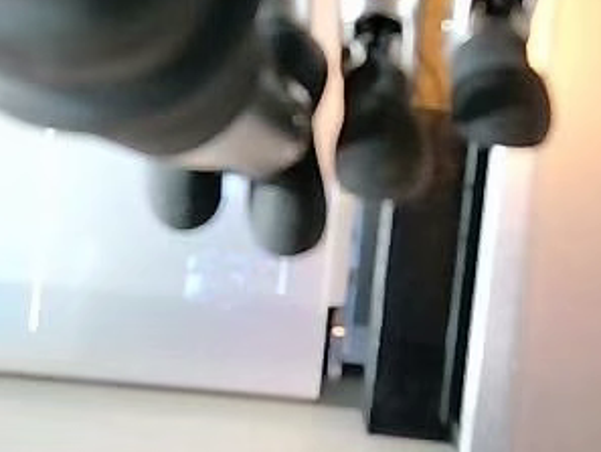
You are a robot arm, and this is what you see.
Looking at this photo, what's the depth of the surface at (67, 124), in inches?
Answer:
It's 2.9in away.
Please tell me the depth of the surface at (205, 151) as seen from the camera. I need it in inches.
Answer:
3.9in, roughly.
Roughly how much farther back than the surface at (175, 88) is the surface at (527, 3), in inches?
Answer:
I'd say 2.5in.
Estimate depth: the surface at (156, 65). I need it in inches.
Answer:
Approximately 2.6in.
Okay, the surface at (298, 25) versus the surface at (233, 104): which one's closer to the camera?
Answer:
That's the surface at (233, 104).
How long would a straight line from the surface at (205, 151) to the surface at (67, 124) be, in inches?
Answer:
It comes to 1.2in.
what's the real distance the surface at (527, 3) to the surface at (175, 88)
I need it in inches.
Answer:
Best guess: 3.7in.
